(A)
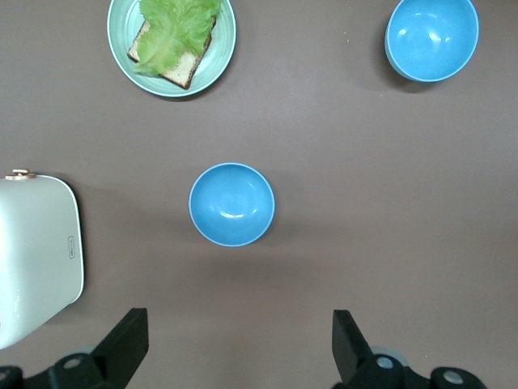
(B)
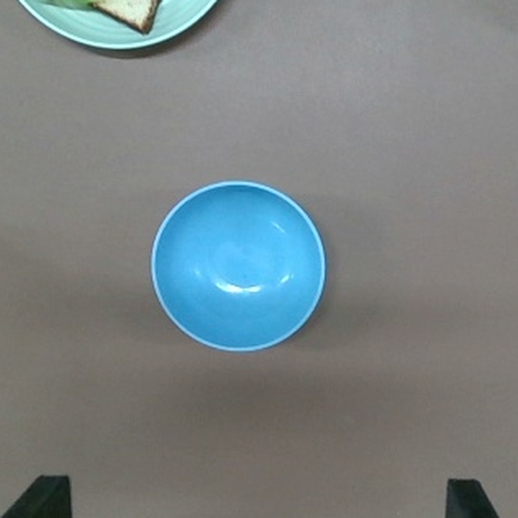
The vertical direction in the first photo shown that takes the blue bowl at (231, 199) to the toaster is down.
